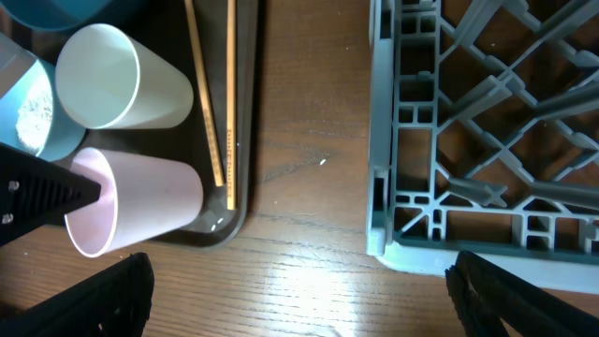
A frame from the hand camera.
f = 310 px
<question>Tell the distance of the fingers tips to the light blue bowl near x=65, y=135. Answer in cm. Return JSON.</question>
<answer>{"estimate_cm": 31}</answer>
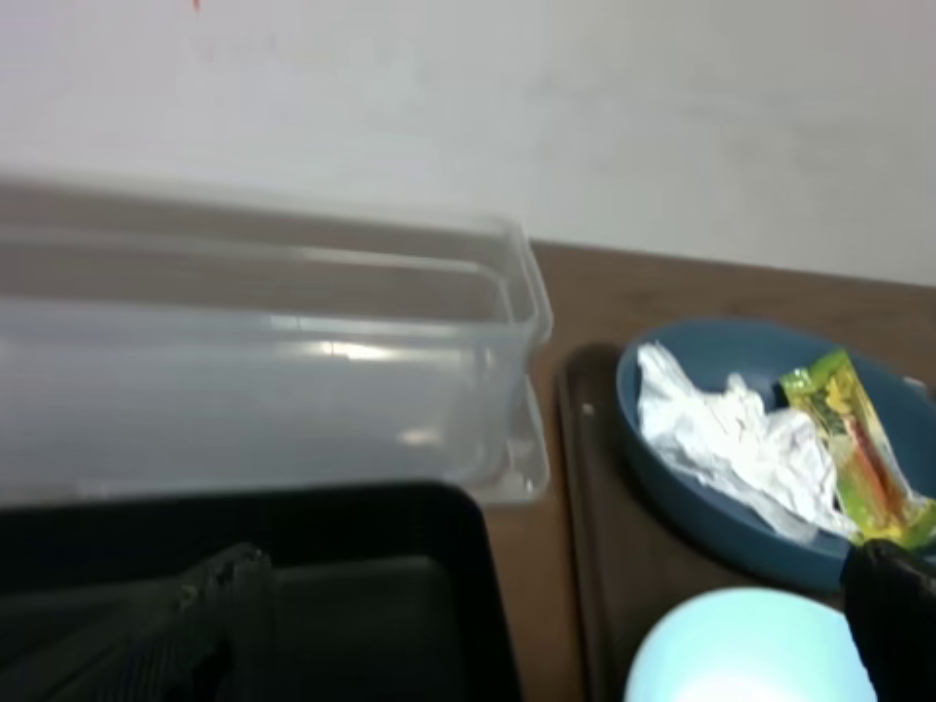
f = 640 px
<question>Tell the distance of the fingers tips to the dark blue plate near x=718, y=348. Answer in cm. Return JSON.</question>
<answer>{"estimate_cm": 34}</answer>
